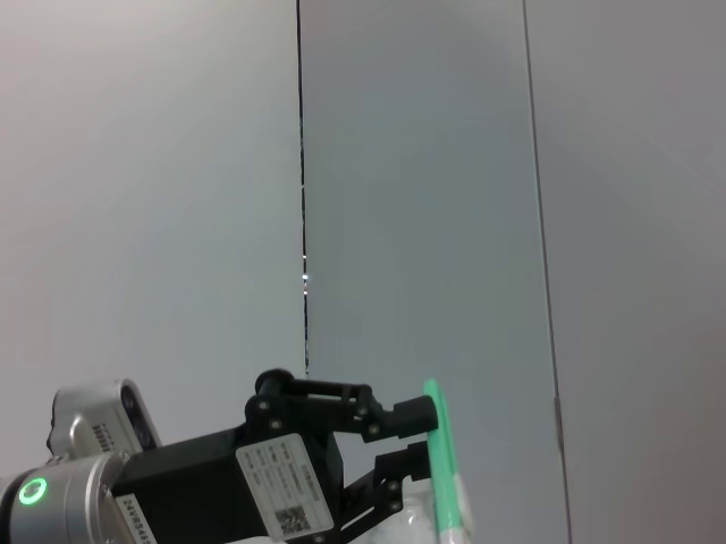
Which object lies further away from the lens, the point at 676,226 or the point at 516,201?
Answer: It would be the point at 516,201.
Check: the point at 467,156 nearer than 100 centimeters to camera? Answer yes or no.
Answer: yes
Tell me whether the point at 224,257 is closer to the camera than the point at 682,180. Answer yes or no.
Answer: no
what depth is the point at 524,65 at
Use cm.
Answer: About 68.3 centimeters.
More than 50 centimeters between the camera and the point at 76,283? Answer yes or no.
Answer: yes
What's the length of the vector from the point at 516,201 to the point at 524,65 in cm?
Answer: I get 13.5 centimeters.
